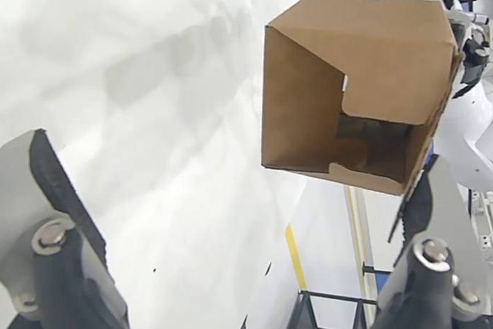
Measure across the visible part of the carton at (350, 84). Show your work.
Actual size ~ 8.1 cm
Edges: (264, 66), (445, 104)
Apparent size = sqrt((445 - 264)**2 + (104 - 66)**2) = 185 px
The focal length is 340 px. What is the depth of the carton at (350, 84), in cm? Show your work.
Depth = focal length * actual size / apparent size = 340 * 8.1 / 185 = 14.9 cm
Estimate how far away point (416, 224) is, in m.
0.101
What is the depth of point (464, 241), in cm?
9.2
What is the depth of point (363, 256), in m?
3.797
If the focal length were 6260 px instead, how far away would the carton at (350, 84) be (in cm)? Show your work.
Depth = focal length * actual size / apparent size = 6260 * 8.1 / 185 = 274.1 cm
